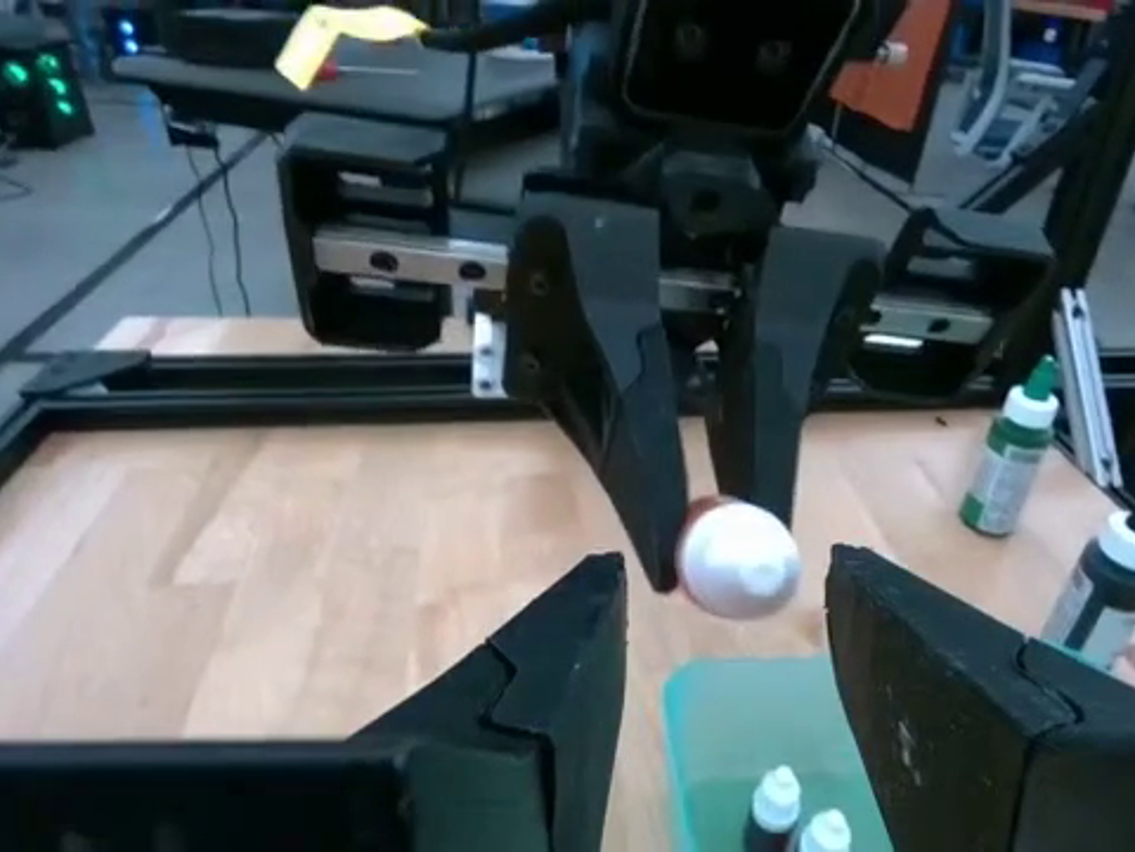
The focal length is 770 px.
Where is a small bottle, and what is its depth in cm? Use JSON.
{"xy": [1017, 439], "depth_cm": 45.7}
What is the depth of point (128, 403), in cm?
52.2
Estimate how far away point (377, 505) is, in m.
0.48
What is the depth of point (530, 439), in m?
0.55
